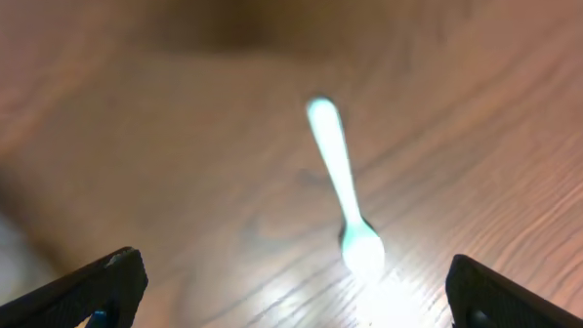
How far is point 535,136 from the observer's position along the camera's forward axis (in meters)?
0.26

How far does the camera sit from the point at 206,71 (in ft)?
0.85

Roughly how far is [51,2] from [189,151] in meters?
0.17

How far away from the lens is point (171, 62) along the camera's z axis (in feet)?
0.85

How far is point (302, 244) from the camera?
0.893 feet

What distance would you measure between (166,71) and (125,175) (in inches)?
3.72

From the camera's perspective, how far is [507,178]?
10.35 inches

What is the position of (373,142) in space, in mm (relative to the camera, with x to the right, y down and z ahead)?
(68, -18, 262)

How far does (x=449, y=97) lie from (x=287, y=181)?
0.15m

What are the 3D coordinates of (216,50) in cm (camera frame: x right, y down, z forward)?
(-6.1, -9.3, 25.7)

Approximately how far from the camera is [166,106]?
10.33 inches

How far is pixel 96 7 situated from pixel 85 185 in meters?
0.15

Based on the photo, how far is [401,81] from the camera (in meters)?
0.26

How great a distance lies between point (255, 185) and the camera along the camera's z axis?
0.27 m

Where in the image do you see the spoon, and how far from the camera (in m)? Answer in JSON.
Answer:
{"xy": [343, 183], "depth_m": 0.263}
